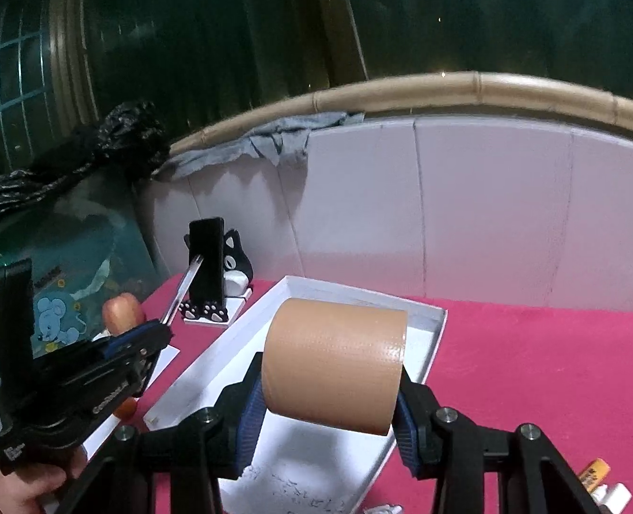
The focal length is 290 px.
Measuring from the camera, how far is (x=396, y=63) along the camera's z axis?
16.18 inches

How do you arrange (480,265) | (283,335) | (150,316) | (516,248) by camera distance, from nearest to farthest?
1. (283,335)
2. (516,248)
3. (480,265)
4. (150,316)

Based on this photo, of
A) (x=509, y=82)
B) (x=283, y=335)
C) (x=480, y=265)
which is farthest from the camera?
(x=480, y=265)

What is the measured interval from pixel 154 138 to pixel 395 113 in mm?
432

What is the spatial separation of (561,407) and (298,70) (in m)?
0.66

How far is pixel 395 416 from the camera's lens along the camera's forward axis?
0.09 metres

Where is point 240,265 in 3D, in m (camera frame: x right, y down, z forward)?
(-0.128, 0.014, 0.483)

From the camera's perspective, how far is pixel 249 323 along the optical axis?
402 mm

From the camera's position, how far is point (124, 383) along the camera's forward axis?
5.52 inches

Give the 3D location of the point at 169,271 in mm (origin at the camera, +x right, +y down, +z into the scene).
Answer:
(-366, 30, 663)

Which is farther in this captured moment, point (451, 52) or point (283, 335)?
point (451, 52)

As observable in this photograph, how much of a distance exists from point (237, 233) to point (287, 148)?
165 millimetres

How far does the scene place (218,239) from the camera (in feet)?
1.47

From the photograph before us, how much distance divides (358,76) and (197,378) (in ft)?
1.60

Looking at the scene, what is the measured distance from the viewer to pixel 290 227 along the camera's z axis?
1.476 ft

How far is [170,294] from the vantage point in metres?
0.56

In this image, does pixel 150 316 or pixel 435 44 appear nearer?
pixel 435 44

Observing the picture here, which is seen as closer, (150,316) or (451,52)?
(451,52)

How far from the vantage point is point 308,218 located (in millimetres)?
429

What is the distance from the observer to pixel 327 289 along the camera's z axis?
424 millimetres

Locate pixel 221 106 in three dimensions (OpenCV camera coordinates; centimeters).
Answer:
(-22.6, -36.0, 60.3)

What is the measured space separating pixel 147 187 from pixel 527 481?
684 mm

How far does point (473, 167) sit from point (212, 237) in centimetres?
39.0
